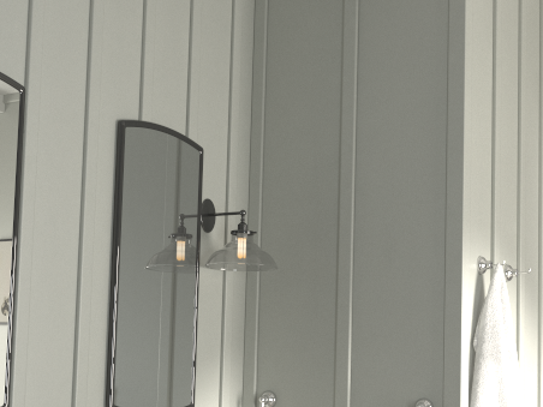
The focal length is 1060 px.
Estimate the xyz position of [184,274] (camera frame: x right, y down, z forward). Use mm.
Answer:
(-270, 219, 3271)

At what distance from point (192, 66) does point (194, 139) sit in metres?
0.23

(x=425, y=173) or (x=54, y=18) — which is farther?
(x=425, y=173)

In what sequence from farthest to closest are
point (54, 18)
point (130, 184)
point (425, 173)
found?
1. point (425, 173)
2. point (130, 184)
3. point (54, 18)

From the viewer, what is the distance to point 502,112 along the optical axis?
3.66 meters

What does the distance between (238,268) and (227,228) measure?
15 centimetres

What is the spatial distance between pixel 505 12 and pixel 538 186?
25.9 inches

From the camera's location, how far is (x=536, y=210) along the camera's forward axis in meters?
3.93

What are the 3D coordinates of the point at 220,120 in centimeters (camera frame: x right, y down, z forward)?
(-17, -27, 353)

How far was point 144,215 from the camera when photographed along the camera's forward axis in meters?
3.11

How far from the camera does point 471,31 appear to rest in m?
3.40

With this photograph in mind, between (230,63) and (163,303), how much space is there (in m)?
0.90

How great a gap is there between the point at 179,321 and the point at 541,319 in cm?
141

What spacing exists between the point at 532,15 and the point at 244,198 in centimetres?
128

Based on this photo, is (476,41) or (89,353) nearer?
(89,353)

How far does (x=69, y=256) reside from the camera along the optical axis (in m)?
2.84

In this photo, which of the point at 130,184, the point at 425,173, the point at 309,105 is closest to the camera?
the point at 130,184

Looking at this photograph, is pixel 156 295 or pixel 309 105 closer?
pixel 156 295

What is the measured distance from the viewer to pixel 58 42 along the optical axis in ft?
9.38

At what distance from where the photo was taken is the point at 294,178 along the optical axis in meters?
3.59

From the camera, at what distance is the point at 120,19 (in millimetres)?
3102

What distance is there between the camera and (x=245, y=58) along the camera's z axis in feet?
12.1

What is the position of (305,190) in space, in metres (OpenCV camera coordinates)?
(0.11, -0.04, 3.56)
